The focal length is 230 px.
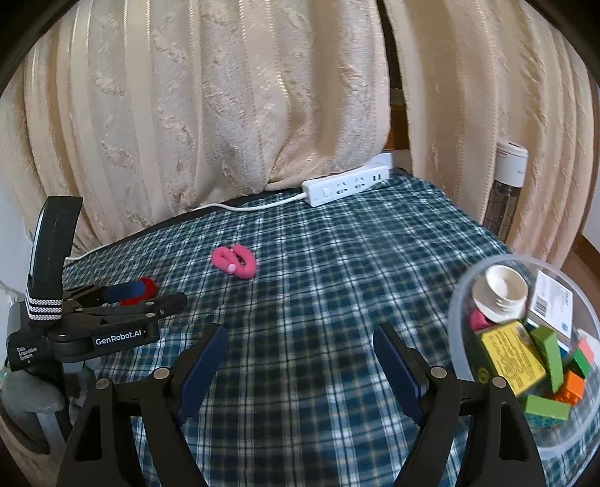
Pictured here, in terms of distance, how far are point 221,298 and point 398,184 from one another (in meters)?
0.39

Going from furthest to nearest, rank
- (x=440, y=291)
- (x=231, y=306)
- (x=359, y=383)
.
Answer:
(x=231, y=306) > (x=440, y=291) > (x=359, y=383)

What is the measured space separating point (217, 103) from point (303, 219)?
25.7cm

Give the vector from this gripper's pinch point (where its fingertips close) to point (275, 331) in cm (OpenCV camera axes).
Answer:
(-2.7, 3.1, 9.3)

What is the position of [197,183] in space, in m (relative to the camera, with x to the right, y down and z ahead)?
(-0.227, -0.175, 0.448)

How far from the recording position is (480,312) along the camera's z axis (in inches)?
6.42

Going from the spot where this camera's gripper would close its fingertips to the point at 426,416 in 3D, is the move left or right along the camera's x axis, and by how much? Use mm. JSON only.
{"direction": "right", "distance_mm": 38}

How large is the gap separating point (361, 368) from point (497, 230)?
0.62 m

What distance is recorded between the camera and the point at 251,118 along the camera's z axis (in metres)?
0.35

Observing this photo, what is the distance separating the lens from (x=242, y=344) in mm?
216

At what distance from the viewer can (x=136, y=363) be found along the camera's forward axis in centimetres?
20.6

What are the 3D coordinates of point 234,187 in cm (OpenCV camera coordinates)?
(-14.4, -16.4, 46.6)

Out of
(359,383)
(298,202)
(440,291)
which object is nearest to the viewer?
(359,383)

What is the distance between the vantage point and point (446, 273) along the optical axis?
0.23 meters

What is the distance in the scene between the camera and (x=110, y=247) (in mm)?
502

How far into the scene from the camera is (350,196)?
0.43 meters

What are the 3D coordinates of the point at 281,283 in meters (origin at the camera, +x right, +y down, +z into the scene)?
(-0.024, 0.023, 0.275)

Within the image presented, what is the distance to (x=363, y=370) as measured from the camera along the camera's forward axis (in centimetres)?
17.5

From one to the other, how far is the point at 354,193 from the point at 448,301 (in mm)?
292

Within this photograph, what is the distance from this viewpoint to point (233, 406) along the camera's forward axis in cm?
16.6

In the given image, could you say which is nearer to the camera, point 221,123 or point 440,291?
point 440,291

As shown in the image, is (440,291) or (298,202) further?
(298,202)

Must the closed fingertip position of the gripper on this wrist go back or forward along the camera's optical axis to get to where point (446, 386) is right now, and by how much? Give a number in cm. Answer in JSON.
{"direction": "back", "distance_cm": 6.9}

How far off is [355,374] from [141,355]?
245 mm

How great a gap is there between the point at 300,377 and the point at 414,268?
17.7 cm

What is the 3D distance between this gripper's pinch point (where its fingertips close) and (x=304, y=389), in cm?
8.0

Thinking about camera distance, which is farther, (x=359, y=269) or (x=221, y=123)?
(x=221, y=123)
